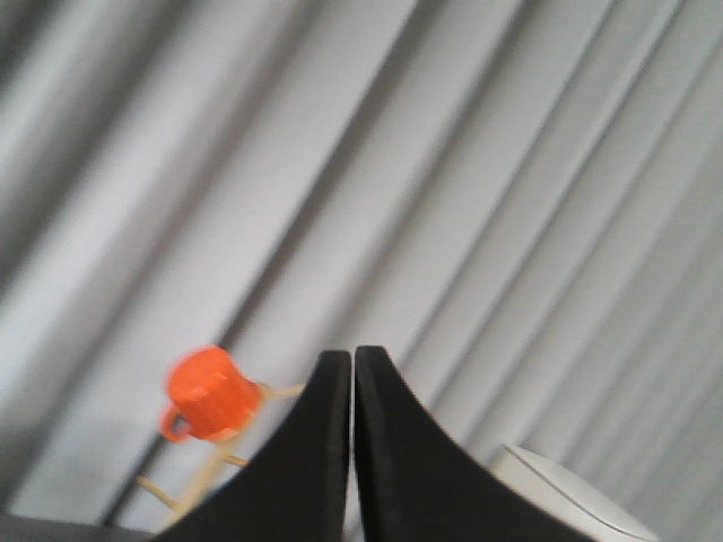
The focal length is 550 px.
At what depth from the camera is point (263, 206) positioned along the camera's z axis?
607 millimetres

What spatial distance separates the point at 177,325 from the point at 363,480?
53.9cm

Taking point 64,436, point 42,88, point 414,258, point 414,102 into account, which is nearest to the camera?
point 42,88

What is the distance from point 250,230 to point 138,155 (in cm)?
14.0

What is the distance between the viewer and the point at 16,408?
1.745 ft

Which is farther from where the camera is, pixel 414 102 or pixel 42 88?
pixel 414 102

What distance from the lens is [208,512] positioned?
0.063m

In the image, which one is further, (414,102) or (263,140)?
(414,102)

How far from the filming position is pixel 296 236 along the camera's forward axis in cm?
64.9

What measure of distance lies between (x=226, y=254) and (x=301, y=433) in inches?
21.09

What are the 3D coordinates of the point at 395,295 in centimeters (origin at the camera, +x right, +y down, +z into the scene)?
(4.6, 6.7, 75.0)

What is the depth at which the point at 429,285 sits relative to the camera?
30.34 inches

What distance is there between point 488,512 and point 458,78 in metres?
0.687

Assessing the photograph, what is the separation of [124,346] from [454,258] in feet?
1.426

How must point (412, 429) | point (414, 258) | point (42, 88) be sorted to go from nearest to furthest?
point (412, 429) → point (42, 88) → point (414, 258)

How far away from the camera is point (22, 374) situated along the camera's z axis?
525mm

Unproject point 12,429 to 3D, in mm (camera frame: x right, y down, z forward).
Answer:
(-335, 176, 536)

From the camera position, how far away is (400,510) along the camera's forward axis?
0.064m

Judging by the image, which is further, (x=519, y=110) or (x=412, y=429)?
(x=519, y=110)

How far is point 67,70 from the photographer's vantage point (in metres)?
0.472

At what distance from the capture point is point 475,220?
77.4 cm

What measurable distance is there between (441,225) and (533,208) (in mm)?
161

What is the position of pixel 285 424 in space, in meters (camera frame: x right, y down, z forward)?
(-0.012, 0.027, 0.084)
